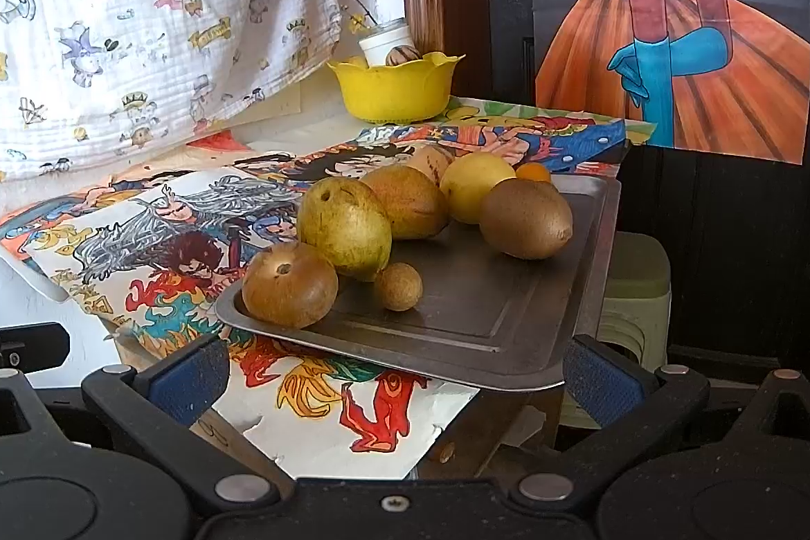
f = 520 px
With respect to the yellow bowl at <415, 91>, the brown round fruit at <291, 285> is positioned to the left in the frame.
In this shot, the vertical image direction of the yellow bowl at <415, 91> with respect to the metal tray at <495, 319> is up.
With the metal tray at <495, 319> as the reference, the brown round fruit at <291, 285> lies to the left in the picture.
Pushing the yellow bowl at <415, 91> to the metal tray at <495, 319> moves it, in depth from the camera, closer
